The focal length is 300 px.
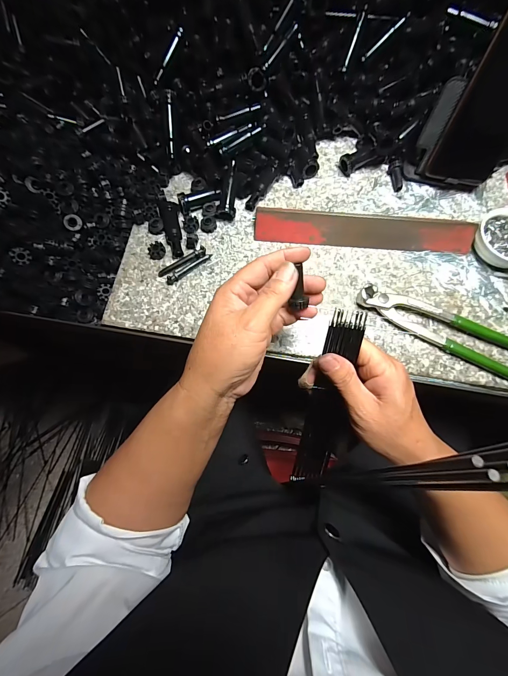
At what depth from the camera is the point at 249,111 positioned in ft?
1.254

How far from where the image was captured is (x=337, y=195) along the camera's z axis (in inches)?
15.67

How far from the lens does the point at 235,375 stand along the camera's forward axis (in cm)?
21.4

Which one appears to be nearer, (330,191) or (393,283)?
(393,283)

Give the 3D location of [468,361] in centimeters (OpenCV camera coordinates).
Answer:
(23.6, 2.6, 33.3)

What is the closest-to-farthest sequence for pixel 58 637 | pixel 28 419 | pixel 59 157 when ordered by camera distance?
pixel 58 637 < pixel 59 157 < pixel 28 419

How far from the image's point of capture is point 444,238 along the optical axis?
371 millimetres

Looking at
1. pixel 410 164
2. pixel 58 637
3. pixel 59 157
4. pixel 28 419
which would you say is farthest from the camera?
pixel 28 419

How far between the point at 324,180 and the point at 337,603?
17.48 inches

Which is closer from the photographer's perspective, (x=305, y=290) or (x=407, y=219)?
(x=305, y=290)

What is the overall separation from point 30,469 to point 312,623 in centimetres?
122.1

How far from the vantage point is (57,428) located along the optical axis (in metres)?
1.082

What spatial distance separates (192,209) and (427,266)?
11.66 inches

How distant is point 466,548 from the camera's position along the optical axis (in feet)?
0.833

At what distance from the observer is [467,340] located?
340 mm

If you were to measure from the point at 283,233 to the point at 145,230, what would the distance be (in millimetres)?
173

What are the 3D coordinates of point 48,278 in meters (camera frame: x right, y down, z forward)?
(-0.240, -0.070, 0.355)

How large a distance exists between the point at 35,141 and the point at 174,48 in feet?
0.651

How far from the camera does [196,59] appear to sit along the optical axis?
38.0cm

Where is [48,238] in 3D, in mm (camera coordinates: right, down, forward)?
(-234, -113, 345)

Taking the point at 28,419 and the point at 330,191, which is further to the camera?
the point at 28,419

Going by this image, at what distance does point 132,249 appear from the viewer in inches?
14.53

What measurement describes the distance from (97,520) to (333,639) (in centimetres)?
18.4
